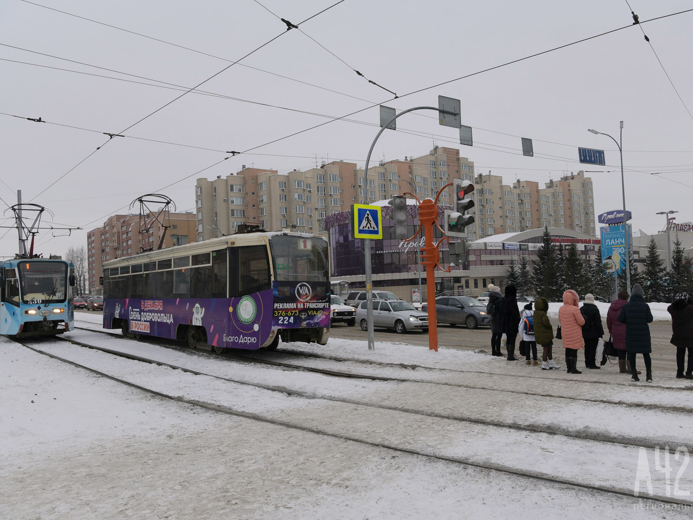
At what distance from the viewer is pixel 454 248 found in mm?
13130

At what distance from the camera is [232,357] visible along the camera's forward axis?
13606mm

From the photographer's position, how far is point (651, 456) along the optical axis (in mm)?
4952

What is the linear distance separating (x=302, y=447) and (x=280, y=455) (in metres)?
0.32

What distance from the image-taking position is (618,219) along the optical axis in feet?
113

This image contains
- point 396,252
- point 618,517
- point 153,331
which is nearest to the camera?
point 618,517

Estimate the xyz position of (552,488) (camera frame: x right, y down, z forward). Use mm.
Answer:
(1716, 1903, 4261)

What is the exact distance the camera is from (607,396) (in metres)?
7.64

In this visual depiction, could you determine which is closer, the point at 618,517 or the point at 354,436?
the point at 618,517

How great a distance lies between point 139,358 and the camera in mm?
13414

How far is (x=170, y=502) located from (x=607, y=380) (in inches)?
300

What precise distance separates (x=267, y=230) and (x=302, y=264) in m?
1.64

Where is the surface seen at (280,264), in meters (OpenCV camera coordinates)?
(-1.56, 0.11, 12.32)

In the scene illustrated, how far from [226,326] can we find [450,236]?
6.16 m

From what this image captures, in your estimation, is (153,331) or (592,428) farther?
(153,331)

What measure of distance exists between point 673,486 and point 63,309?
20.1 metres

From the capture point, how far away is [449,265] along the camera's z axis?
13227 millimetres

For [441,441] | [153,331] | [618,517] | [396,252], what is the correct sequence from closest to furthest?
[618,517]
[441,441]
[153,331]
[396,252]

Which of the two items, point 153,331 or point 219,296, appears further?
point 153,331

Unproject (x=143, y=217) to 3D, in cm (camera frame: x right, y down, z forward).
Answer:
(-848, -177, 2192)

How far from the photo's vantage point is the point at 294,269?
12.6m

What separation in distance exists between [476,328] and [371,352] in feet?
34.0

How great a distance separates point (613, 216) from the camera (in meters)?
36.7
